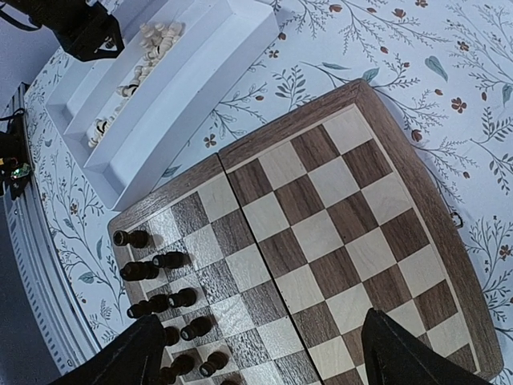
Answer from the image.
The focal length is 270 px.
Along the gripper's forward direction, how far do the fingertips have left to the white tray at <227, 34> in cm?

About 27.4 centimetres

How far does the hand need to go straight ahead to be even with the dark pawn at <200, 326> in cm?

About 7.1 centimetres

how far left or right do the fingers have to go to be in line with the board at <314, 224>
(Unit: cm)

4.1 centimetres to the right

State whether the dark pawn at <200, 326> appears left or right of the gripper.

Left

